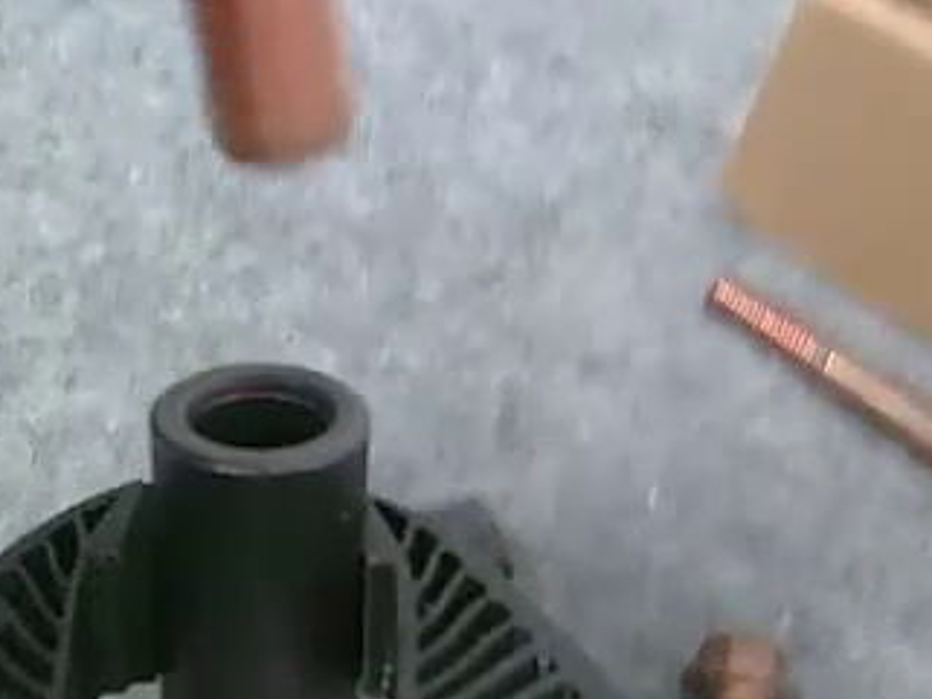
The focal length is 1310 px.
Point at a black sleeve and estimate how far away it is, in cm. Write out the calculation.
Pixel: (254, 622)
Endpoints: (166, 582), (364, 582)
Span in the image = 364 - 166 = 198 px
Actual span ≈ 1.8 cm
Distance from the camera = focal length × actual span / span in the image = 1310 × 1.8 / 198 = 11.9 cm
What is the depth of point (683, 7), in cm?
35.9
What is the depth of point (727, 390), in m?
0.29
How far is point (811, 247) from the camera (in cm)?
30.5
